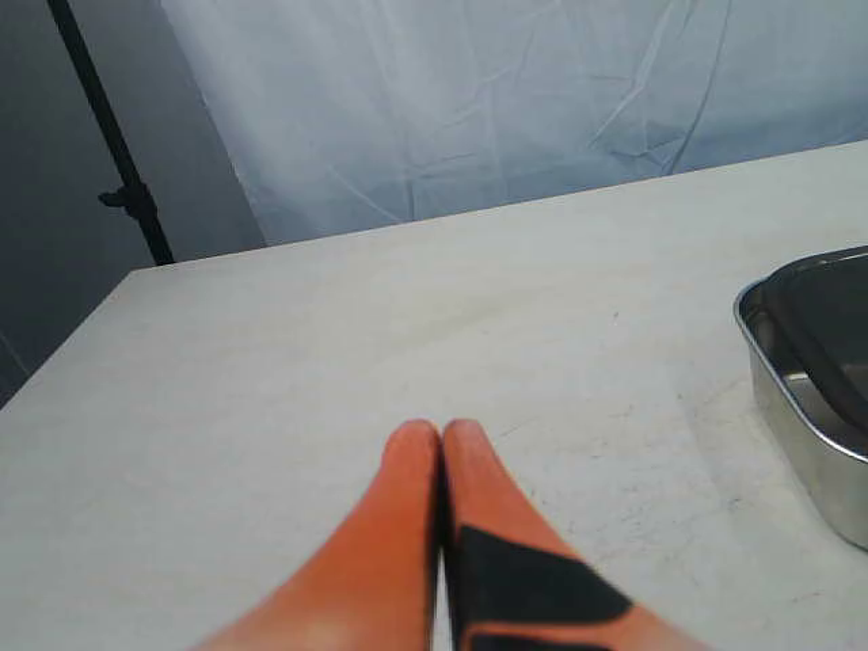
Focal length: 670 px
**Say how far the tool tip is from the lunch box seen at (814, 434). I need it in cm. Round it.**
23

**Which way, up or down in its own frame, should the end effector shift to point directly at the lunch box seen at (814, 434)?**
down

